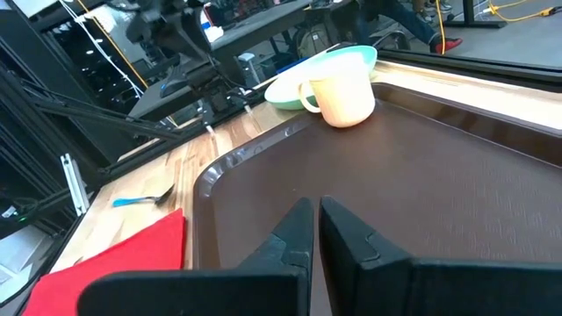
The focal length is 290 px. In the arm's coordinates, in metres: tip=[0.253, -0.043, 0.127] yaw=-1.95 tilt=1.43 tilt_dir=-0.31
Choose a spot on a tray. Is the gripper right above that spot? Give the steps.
Tray: pixel (442, 170)
Spot straight below the gripper: below the picture
Error right in the picture ≈ 0.103 m
Error up in the picture ≈ 0.168 m
Picture right, in the arm's axes = (cos(yaw), sin(yaw)) = (cos(-1.95), sin(-1.95)) = (-0.370, -0.929)
Picture up, in the arm's axes = (-sin(yaw), cos(yaw)) = (0.929, -0.370)
Move = error right × picture right + error up × picture up = 0.103 × (-0.370, -0.929) + 0.168 × (0.929, -0.370) = (0.118, -0.158) m
New position = tip + move = (0.253, -0.043) + (0.118, -0.158) = (0.371, -0.201) m
Distance to move = √(0.118² + (-0.158)²) = 0.197 m
Lined up (within 0.02 m)? 0.197 ≥ 0.02, so no
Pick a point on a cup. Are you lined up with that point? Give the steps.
Cup: pixel (338, 80)
Spot straight below the gripper: below the picture
Error right in the picture ≈ 0.043 m
Error up in the picture ≈ 0.315 m
Picture right, in the arm's axes = (cos(yaw), sin(yaw)) = (cos(-1.95), sin(-1.95)) = (-0.370, -0.929)
Picture up, in the arm's axes = (-sin(yaw), cos(yaw)) = (0.929, -0.370)
Move = error right × picture right + error up × picture up = 0.043 × (-0.370, -0.929) + 0.315 × (0.929, -0.370) = (0.277, -0.156) m
New position = tip + move = (0.253, -0.043) + (0.277, -0.156) = (0.530, -0.199) m
Distance to move = √(0.277² + (-0.156)²) = 0.318 m
Lined up (within 0.02 m)? 0.318 ≥ 0.02, so no
